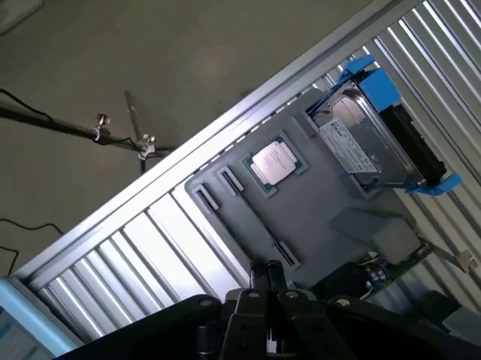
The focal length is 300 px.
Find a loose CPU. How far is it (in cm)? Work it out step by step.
Position in the image: (273, 163)
Edges: (257, 177), (291, 151)
Span in pixels = √((291 - 257)² + (177 - 151)²) = 43 px
Actual span ≈ 5.1 cm
Depth = focal length · actual span / span in pixels = 300 · 5.1 / 43 = 35.6 cm
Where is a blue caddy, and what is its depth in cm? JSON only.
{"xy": [367, 142], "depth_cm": 24.7}
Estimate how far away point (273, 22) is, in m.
1.24
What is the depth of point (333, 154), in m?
0.34
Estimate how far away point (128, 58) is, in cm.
123.1
